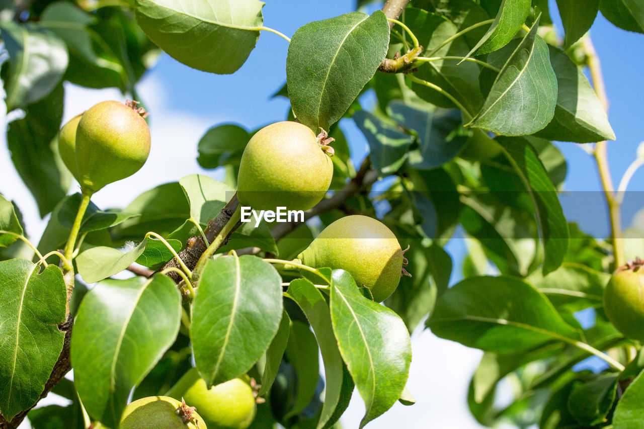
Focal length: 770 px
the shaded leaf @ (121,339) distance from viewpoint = 0.29 metres
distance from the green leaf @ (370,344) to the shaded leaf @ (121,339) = 0.10 metres
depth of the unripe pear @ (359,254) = 0.35 metres
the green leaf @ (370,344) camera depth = 0.33 metres
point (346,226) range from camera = 0.36 metres
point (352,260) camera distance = 0.35 metres
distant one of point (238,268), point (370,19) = point (370,19)
